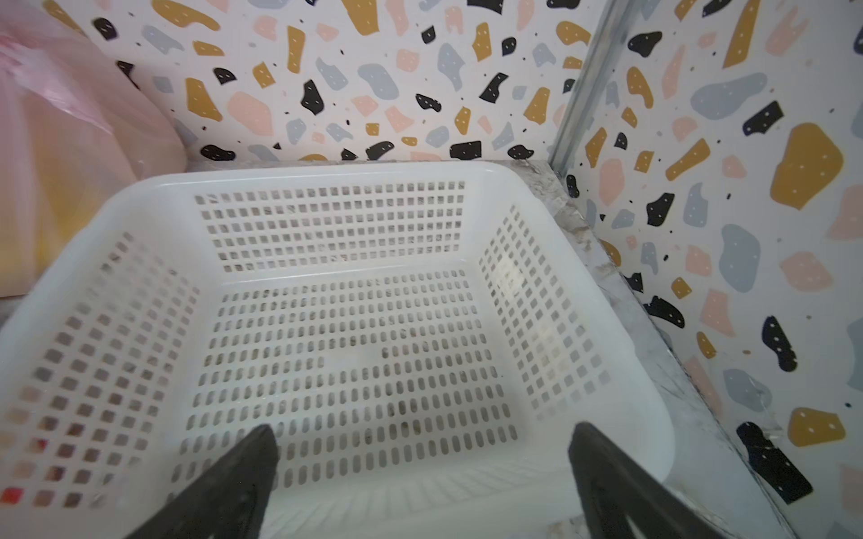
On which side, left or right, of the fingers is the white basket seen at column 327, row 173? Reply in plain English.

Left!

